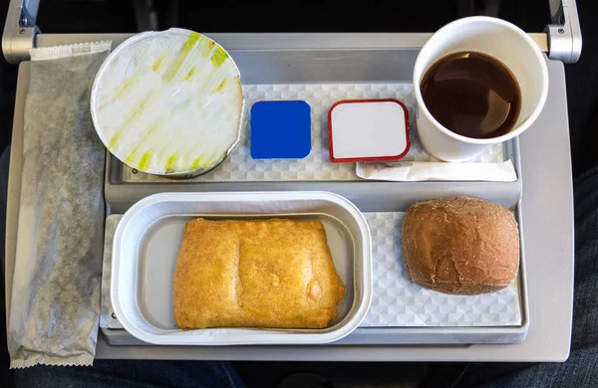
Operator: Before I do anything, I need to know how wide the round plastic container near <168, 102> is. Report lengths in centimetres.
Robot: My estimate is 9.6 cm.
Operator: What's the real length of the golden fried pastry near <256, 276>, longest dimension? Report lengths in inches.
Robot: I'd guess 4.1 in.
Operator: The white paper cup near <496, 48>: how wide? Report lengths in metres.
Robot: About 0.081 m.
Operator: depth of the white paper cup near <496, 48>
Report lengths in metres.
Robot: It's roughly 0.505 m from the lens.
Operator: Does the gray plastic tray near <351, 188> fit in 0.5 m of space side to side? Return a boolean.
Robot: true
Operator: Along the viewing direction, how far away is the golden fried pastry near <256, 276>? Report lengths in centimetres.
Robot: It's 51.7 cm away.
